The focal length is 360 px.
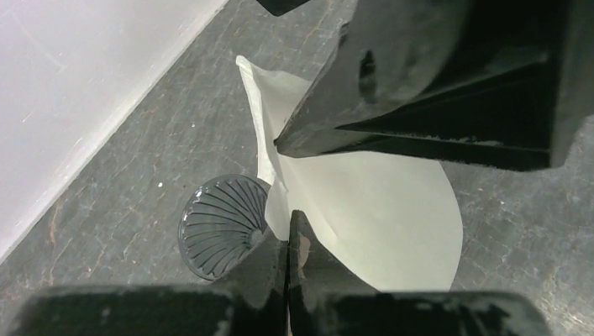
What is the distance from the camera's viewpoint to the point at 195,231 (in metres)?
0.389

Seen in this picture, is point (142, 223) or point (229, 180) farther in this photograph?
point (142, 223)

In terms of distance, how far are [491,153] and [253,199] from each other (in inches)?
12.41

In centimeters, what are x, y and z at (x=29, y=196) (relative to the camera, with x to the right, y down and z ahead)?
(-43.3, 4.6, 58.0)

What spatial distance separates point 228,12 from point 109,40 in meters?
0.188

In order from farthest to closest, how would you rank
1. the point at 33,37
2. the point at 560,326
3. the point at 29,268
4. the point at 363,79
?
the point at 29,268 → the point at 33,37 → the point at 560,326 → the point at 363,79

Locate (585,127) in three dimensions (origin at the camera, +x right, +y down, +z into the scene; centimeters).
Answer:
(28.8, -4.1, 36.2)

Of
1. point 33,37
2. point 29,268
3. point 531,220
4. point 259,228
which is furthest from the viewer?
point 29,268

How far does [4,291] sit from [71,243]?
140mm

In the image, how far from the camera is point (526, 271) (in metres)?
0.336

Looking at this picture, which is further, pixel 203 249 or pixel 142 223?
pixel 142 223

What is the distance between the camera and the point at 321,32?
0.515 meters

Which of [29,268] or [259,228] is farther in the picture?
[29,268]

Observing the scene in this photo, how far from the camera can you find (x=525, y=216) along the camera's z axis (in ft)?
1.154

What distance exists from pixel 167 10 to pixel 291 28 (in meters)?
0.204

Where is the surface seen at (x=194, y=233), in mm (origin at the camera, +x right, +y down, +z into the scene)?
(-110, 70, 389)

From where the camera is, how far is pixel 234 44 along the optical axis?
0.565 m

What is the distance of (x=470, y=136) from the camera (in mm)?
81

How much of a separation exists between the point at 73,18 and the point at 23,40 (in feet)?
0.220

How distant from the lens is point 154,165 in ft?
1.761

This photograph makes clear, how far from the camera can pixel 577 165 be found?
0.352 meters

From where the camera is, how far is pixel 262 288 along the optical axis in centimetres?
7.5

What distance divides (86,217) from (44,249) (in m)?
0.090
